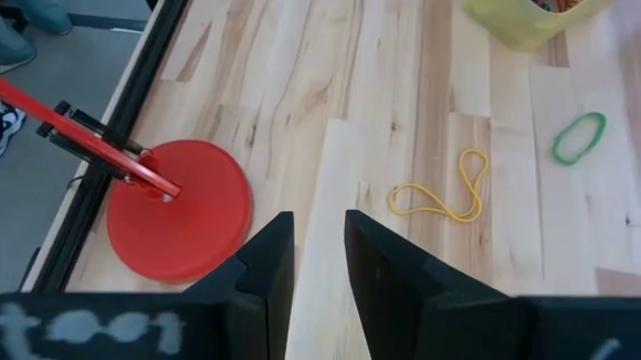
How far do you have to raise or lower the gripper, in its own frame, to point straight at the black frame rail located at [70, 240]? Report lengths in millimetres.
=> The up/down move of the end effector in its own frame that lines it up with the black frame rail located at [70, 240] is 138 millimetres down.
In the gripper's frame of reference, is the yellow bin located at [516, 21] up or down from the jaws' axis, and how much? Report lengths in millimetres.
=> In the end effector's frame, the vertical correction needed to align with the yellow bin located at [516, 21] is 72 millimetres up.
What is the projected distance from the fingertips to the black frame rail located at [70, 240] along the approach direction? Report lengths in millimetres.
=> The approach-axis offset between the TCP and the black frame rail located at [70, 240] is 214 millimetres.
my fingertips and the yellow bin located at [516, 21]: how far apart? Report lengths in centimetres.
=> The straight-line distance between the gripper tips and the yellow bin located at [516, 21] is 41.9 centimetres.
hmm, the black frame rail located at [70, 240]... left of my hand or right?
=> The black frame rail located at [70, 240] lies to the gripper's left.
